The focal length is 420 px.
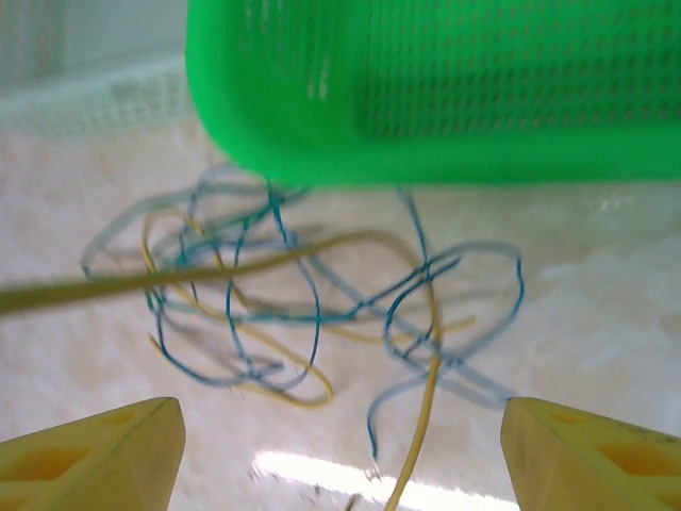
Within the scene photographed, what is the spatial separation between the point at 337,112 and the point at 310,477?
0.721ft

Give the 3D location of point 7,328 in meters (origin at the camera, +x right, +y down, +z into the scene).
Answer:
(-0.297, 0.061, 0.369)

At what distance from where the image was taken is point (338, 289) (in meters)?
0.25

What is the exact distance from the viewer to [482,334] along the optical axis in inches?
8.57

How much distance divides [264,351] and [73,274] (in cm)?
19.2

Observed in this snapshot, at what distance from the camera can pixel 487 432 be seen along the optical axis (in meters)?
0.21

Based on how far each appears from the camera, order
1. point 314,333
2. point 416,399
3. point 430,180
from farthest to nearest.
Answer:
point 314,333 → point 416,399 → point 430,180

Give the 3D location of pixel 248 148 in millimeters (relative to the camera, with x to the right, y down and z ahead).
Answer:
(-37, -44, 166)

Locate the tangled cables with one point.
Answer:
[287, 310]

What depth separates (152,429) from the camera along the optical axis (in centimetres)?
8.1

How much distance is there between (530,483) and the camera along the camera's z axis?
8.2cm

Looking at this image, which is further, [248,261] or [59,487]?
[248,261]

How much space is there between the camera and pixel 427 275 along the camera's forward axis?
231 mm

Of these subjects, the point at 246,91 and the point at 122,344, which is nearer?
the point at 246,91

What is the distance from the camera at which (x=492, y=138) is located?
5.19 inches

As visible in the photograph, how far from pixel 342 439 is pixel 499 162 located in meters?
0.18

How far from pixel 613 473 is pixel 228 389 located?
24.9cm

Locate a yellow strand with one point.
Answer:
[426,405]

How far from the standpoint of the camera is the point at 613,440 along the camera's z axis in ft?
0.23
